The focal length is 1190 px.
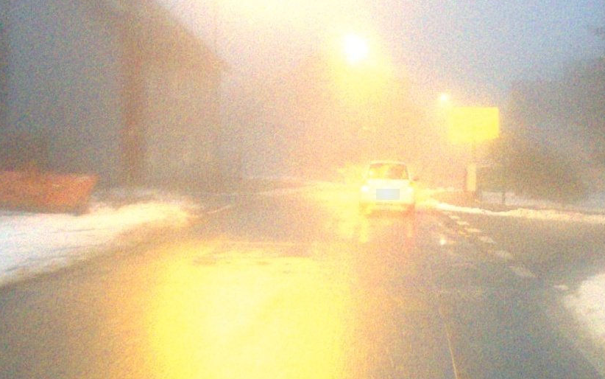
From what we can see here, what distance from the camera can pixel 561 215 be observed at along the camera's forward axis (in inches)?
1290

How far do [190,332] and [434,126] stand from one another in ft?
191

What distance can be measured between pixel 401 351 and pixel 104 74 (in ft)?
131

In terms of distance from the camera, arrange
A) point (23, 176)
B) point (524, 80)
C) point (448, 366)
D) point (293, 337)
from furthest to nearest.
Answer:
point (524, 80) > point (23, 176) > point (293, 337) > point (448, 366)

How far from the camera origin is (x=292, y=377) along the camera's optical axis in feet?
27.4

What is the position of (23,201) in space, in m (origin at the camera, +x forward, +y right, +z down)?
(27.07, -6.13, 0.24)

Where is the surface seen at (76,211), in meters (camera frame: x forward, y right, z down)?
(26.71, -4.92, 0.46)

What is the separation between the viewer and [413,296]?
529 inches

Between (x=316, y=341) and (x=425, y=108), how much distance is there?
58.4 m

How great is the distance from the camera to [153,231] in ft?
76.5

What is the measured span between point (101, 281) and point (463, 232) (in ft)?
179

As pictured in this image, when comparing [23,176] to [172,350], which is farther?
[23,176]

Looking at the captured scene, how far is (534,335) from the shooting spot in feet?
34.4

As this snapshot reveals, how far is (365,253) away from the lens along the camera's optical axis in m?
19.6

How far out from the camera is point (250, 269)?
16.2 m

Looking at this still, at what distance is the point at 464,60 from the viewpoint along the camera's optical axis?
221 ft

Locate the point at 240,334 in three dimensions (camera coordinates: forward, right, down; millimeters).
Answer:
(10408, -526, 1186)

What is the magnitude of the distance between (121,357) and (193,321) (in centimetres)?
199

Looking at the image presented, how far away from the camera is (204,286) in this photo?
1414 cm

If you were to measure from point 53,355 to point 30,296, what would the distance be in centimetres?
407

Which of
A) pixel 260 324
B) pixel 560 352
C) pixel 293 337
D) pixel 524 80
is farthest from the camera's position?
pixel 524 80

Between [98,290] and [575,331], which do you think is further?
[98,290]
